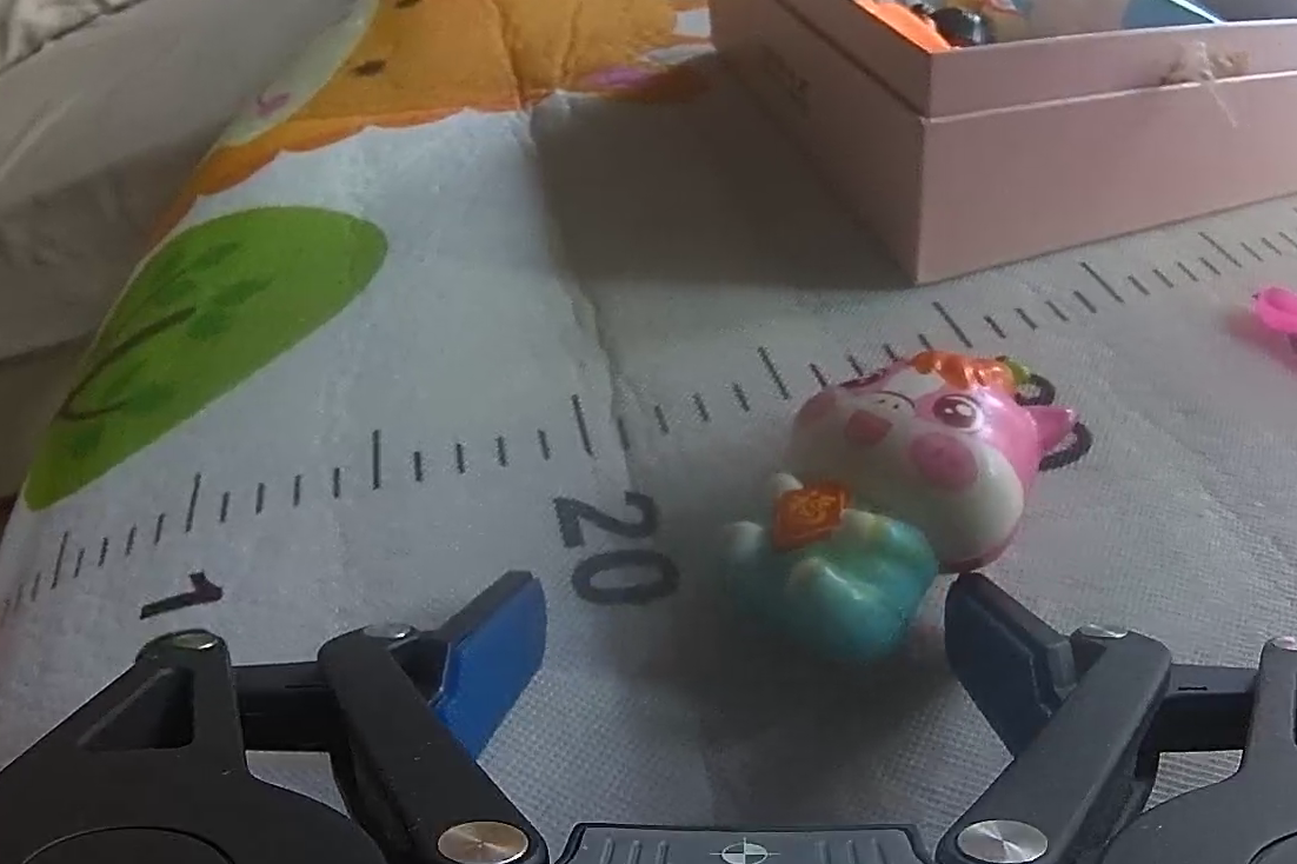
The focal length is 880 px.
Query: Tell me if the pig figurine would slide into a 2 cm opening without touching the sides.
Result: no
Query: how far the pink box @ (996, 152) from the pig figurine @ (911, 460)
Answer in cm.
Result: 11.0 cm
